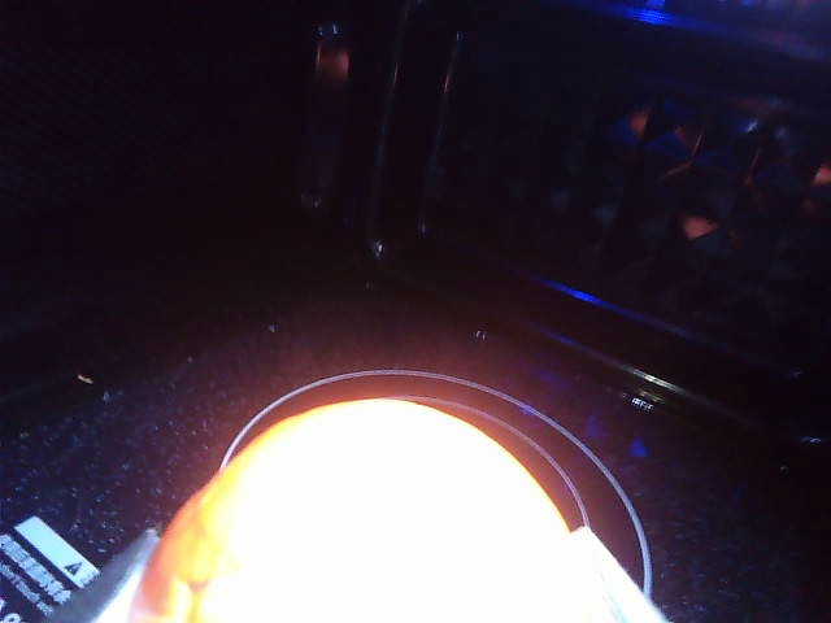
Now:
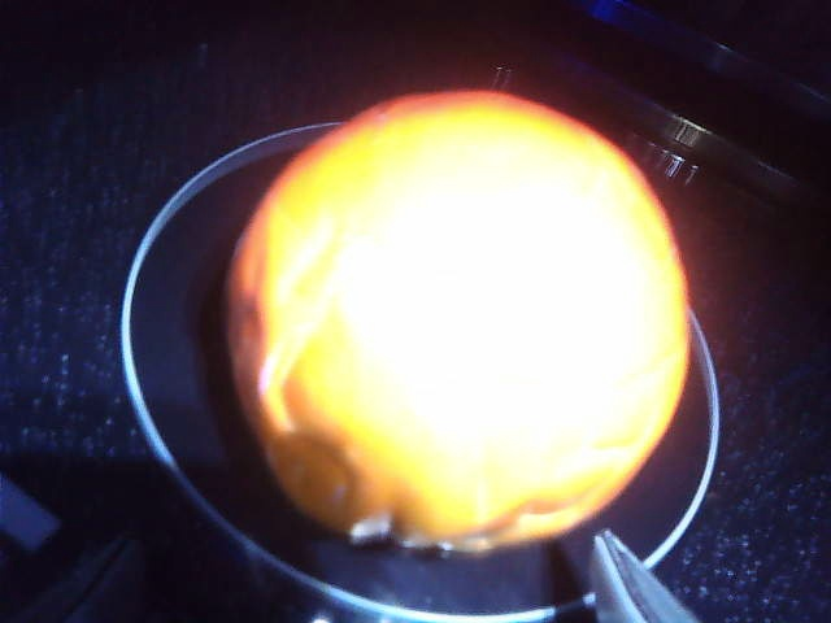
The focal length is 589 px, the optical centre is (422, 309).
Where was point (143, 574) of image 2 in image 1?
on the gripper
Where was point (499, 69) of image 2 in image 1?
[474, 331]
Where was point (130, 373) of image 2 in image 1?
hidden
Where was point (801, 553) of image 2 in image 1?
out of view
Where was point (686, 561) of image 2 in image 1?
out of view
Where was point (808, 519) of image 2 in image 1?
out of view
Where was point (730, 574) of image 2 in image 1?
out of view
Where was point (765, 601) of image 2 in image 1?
out of view
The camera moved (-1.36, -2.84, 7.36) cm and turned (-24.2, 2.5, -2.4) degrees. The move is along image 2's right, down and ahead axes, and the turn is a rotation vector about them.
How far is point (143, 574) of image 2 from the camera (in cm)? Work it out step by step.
In image 1: it moves with the camera, so can't triangulate
Estimated depth ~ 8.8 cm
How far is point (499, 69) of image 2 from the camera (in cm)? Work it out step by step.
In image 1: (474, 331)
Lens distortion: small
Corrected for the turn = (474, 331) rotated by (24.2, -2.5, 2.4) degrees = (455, 73)
Parallax in x = 455 - 499 = -44 px
Pixels from centre = 455 - 422 = 33 px
Depth = (focal length * move right - pixels from centre * move ahead) / parallax = (589 * (-1.36) - 33 * 7.36) / (-44) = (-801.04 - 242.88) / (-44) = -1043.92 / (-44) = 23.7 cm
